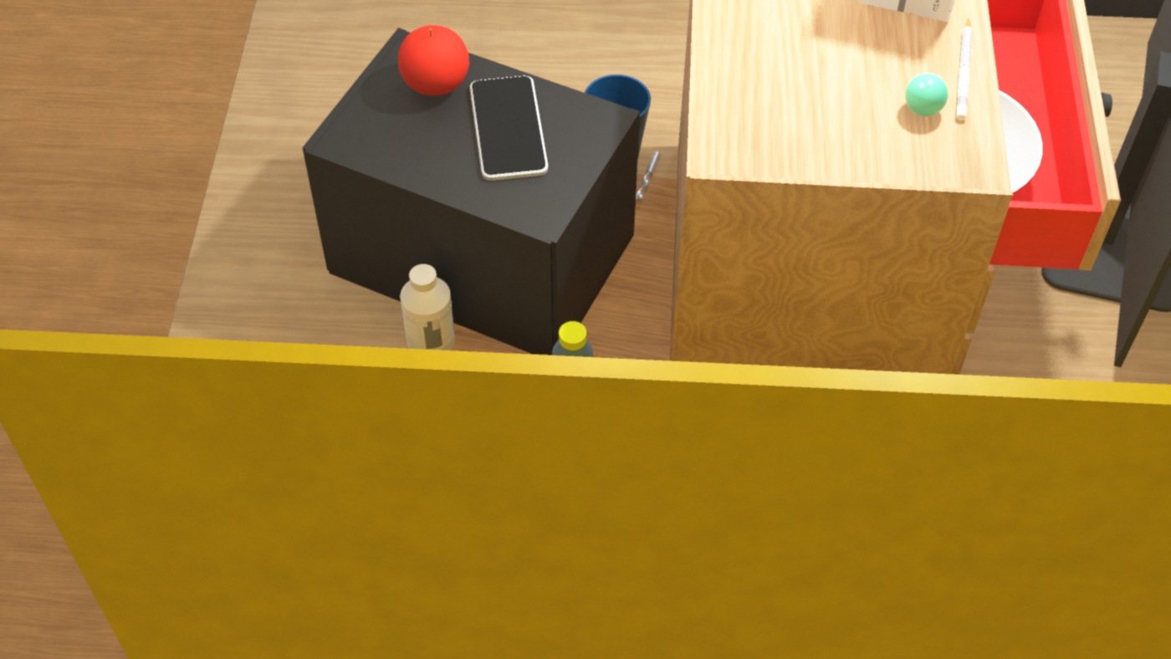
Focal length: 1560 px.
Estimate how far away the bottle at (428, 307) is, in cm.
175.1
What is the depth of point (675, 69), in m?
2.135
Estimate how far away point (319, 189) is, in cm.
178.8
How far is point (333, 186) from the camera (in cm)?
177.1
